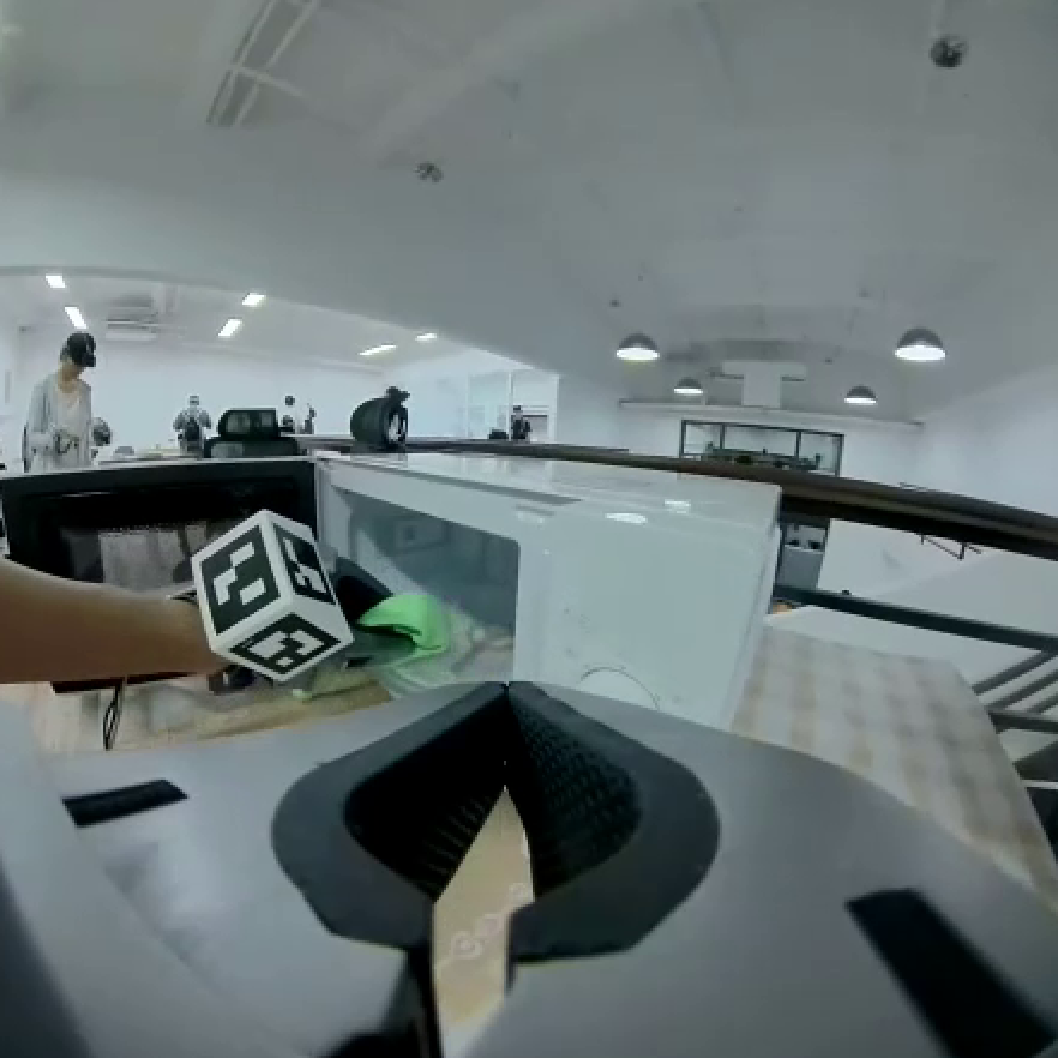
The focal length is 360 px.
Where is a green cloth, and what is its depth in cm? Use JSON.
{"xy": [421, 617], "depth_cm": 31.6}
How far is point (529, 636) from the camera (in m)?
0.207
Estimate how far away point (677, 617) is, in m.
0.119
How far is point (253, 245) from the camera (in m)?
2.143
